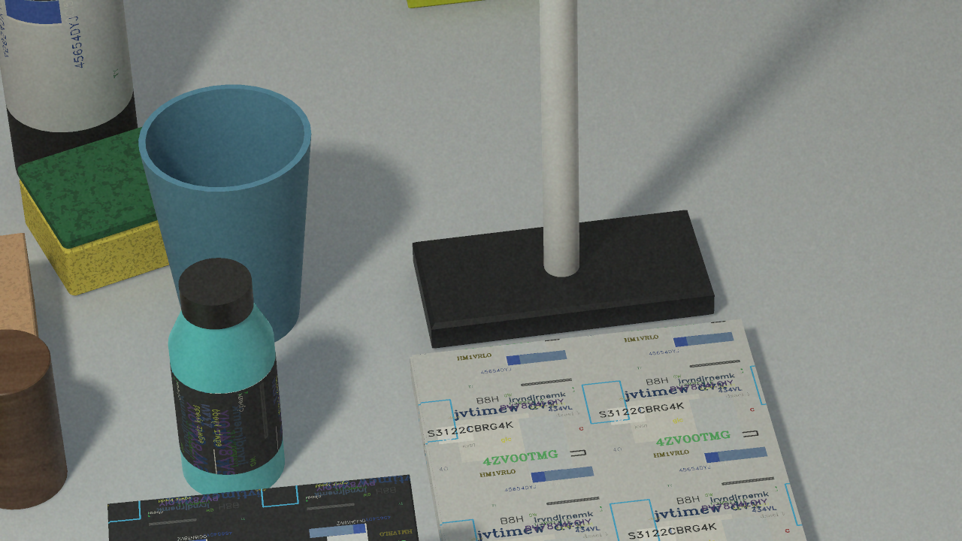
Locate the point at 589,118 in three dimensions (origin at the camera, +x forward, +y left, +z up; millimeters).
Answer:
(1615, -52, 73)

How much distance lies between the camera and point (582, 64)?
164.7cm

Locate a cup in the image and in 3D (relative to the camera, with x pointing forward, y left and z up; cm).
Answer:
(240, 216), at (143.1, 10.3, 2.3)

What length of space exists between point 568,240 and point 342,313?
0.357 feet

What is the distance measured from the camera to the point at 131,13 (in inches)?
66.49

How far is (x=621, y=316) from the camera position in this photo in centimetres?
149.4

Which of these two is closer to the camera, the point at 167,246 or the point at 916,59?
the point at 167,246

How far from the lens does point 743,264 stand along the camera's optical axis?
1529 mm

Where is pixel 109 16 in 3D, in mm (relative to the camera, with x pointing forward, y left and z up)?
(1526, 169, 116)

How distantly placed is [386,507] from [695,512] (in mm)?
149

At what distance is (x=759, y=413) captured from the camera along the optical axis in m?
1.434

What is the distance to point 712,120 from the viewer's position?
5.285 feet

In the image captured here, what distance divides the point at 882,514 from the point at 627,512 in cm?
10.9

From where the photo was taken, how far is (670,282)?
149.8 centimetres

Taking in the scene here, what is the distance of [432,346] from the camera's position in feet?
4.880

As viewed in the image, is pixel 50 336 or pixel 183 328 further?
pixel 50 336

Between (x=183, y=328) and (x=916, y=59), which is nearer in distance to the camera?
(x=183, y=328)

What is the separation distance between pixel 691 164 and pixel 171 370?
0.312 meters
